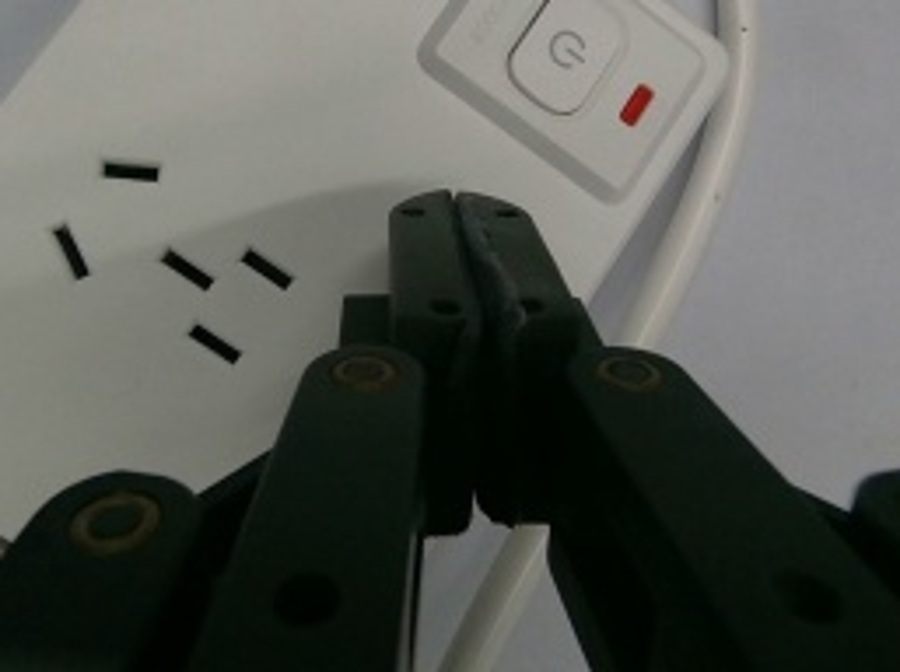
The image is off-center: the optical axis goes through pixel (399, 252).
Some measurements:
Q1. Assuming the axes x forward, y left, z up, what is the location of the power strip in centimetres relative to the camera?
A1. (11.0, 1.6, 2.6)

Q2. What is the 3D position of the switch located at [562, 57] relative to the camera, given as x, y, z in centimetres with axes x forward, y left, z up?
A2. (11.4, -2.4, 2.9)

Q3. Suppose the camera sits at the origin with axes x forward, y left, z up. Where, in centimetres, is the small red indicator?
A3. (11.7, -3.7, 2.3)

